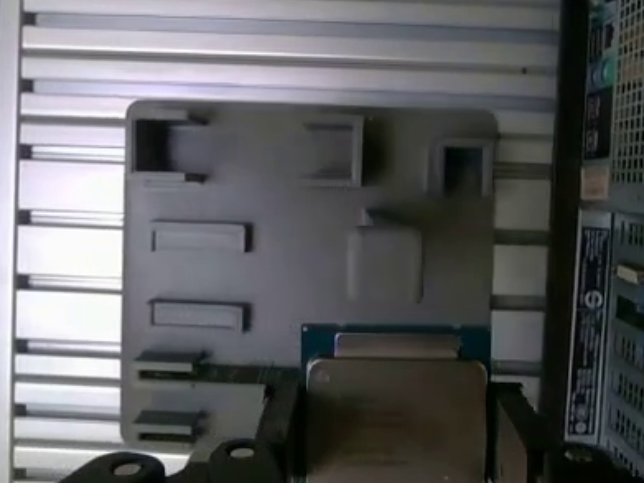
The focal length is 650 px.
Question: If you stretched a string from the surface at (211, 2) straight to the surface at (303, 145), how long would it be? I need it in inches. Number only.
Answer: 4.0

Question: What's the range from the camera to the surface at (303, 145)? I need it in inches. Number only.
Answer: 14.9

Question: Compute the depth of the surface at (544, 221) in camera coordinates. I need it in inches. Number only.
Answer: 15.0

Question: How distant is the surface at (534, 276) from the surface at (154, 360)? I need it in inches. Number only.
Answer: 8.9

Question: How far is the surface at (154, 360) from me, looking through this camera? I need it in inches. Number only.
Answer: 14.8

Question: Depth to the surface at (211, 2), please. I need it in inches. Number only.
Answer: 15.0

